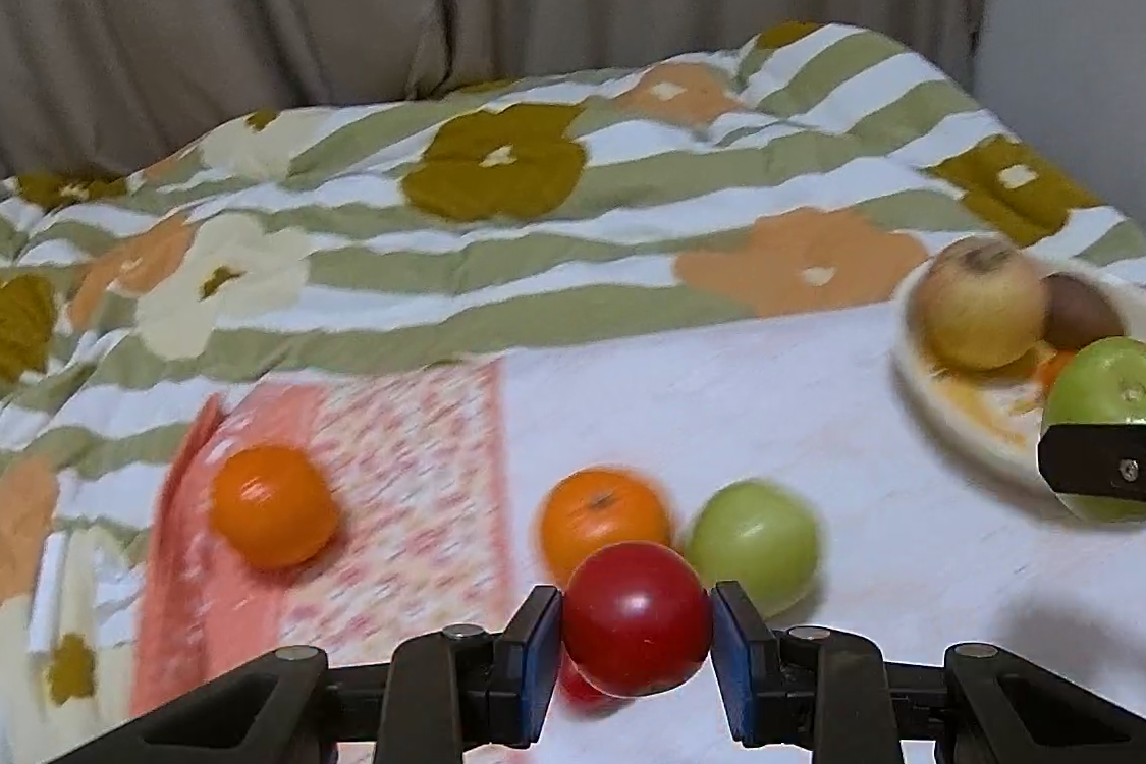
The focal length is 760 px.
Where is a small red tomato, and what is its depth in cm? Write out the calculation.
Pixel: (637, 617)
Edges: (637, 542), (637, 696)
Apparent size = 696 - 542 = 154 px
Physical size ~ 3.0 cm
Distance = focal length * physical size / apparent size = 760 * 3.0 / 154 = 14.8 cm
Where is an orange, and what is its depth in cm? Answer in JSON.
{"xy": [274, 507], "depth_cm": 31.4}
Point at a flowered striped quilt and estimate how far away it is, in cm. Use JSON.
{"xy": [59, 324], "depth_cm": 83.4}
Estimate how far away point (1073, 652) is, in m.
0.279
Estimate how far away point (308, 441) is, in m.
0.396
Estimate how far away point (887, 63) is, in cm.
104.9
